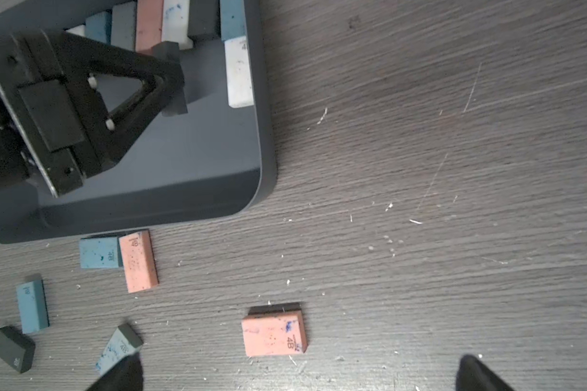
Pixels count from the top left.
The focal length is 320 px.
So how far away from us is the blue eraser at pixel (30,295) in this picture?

317 millimetres

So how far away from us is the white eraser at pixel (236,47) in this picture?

236 millimetres

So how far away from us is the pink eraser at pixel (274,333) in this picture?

226 millimetres

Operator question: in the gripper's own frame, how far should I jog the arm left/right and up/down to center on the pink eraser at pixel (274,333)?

25 millimetres to the left, 99 millimetres down

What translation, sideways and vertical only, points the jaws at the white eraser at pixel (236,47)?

55 millimetres to the left, 67 millimetres up

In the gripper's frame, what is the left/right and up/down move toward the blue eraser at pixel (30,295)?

274 millimetres to the left, 143 millimetres down

